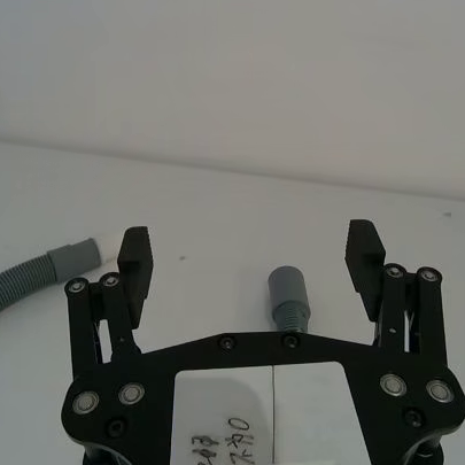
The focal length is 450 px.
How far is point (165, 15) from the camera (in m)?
0.404
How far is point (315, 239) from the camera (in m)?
0.402
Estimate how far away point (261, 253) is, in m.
0.385
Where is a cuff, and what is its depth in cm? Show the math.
Position in the image: (287, 292)
Endpoints: (270, 293), (306, 289)
Apparent size = √((306 - 270)² + (293 - 289)²) = 36 px
True size ≈ 2.5 cm
Distance = focal length × true size / apparent size = 450 × 2.5 / 36 = 31.2 cm
